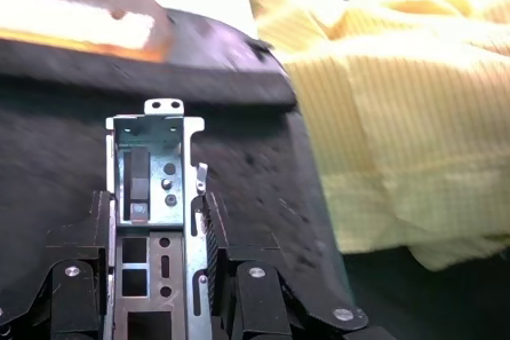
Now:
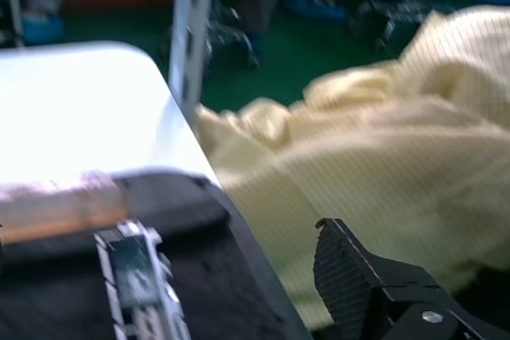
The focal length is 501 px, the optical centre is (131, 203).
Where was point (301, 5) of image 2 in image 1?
out of view
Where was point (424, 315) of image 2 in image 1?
on the gripper
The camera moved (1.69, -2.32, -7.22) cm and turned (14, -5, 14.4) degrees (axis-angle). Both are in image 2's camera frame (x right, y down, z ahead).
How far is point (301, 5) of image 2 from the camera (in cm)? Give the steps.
In image 1: out of view, so can't triangulate
Depth by eye ≈ 256.4 cm
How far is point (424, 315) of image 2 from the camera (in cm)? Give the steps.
In image 1: it moves with the camera, so can't triangulate
Depth by eye ≈ 10.0 cm
